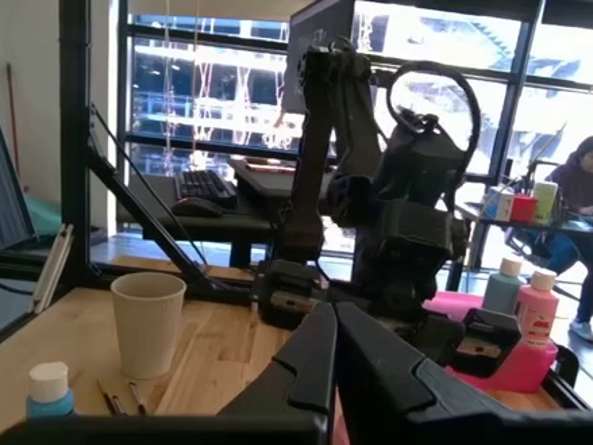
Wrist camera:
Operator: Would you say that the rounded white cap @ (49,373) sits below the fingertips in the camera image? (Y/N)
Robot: Y.
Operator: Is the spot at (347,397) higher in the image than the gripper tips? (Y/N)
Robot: N.
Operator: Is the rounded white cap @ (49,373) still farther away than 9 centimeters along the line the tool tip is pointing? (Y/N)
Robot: Y
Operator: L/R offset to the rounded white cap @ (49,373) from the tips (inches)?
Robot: Maybe 8.1 inches left.
